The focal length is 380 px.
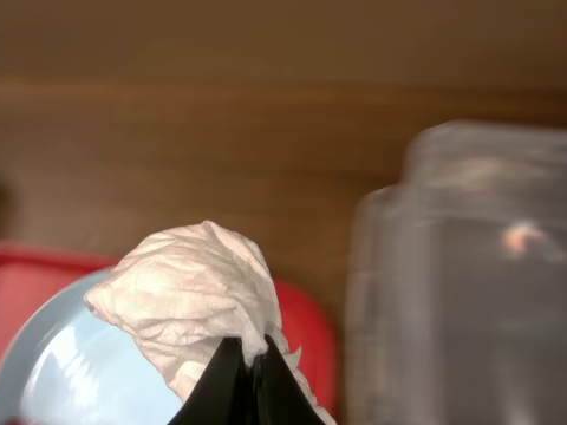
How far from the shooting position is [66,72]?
36.1cm

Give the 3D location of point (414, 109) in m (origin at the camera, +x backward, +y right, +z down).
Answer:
(-0.360, 0.118, -0.094)

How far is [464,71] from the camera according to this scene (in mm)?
353

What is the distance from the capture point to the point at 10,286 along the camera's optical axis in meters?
0.28

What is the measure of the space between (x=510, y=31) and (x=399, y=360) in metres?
0.27

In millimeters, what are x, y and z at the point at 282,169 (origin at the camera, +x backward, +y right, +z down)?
(-332, -1, -37)

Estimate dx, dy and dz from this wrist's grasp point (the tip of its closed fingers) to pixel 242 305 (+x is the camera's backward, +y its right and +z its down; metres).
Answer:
(-0.001, -0.001, -0.011)

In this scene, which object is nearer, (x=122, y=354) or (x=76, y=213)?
(x=122, y=354)

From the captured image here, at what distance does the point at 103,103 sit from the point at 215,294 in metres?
0.32

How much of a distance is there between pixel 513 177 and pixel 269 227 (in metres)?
0.17

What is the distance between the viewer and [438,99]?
36.4 centimetres

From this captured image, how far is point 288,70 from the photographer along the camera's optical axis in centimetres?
35.5

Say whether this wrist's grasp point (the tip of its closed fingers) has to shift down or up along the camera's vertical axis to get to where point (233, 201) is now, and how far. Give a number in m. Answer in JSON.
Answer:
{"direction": "up", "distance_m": 0.044}

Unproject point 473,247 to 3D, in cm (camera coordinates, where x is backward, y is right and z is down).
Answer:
(-30.9, 14.5, 2.7)

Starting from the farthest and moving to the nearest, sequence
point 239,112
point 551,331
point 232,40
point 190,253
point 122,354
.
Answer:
point 239,112
point 232,40
point 551,331
point 122,354
point 190,253

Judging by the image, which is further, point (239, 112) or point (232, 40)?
point (239, 112)

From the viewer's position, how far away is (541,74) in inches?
14.02

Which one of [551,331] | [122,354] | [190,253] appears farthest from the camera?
[551,331]

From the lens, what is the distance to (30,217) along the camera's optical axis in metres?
0.31

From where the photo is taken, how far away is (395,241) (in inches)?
11.99

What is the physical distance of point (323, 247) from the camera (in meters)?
0.31

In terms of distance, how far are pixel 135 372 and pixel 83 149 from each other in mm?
201

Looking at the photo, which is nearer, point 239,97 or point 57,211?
point 57,211

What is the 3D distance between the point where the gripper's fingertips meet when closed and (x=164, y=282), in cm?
3.0

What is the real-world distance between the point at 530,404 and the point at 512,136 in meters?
0.18

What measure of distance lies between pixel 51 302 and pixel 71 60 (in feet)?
0.76

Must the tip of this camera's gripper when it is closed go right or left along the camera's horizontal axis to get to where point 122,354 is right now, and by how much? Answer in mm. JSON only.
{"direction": "left", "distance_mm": 107}
